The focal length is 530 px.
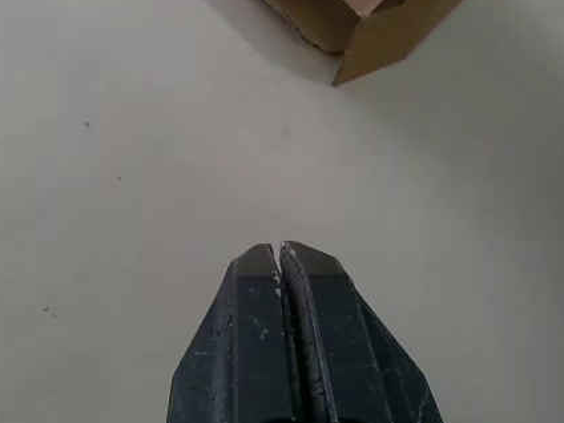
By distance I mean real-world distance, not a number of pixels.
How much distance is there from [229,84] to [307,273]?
0.351 ft

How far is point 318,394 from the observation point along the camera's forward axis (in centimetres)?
6.2

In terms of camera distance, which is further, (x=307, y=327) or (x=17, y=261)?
(x=17, y=261)

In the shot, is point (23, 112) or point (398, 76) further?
point (398, 76)

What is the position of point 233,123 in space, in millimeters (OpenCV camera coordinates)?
(-15, -27, 163)

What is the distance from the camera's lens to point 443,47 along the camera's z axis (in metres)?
0.218

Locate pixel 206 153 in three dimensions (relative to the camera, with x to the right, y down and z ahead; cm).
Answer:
(-2.2, -1.7, 15.3)

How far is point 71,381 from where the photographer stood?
0.110 meters

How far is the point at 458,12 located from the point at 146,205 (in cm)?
16.8

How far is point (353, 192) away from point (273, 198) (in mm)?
27

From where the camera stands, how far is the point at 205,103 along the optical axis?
0.532 feet

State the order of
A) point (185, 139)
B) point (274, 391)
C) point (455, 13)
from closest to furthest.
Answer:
point (274, 391) < point (185, 139) < point (455, 13)

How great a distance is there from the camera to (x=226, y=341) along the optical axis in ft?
0.228

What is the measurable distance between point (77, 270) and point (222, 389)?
73 millimetres

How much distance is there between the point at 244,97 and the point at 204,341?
0.112m

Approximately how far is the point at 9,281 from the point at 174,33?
0.097 metres

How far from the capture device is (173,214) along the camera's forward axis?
13.8 cm

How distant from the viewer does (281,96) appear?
175mm

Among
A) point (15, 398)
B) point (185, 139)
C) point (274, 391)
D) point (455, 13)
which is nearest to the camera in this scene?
point (274, 391)

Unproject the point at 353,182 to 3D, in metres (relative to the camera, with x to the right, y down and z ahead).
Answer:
(0.022, -0.009, 0.167)

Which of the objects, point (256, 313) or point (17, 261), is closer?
point (256, 313)

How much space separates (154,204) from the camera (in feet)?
0.452

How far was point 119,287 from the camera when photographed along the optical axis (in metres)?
0.124
